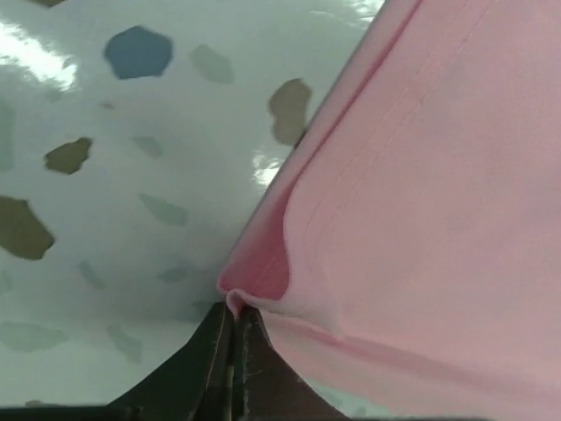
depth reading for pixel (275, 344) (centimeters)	15.6
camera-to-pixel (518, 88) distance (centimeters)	13.3
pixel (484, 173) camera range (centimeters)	14.3
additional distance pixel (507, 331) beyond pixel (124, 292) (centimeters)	3.8
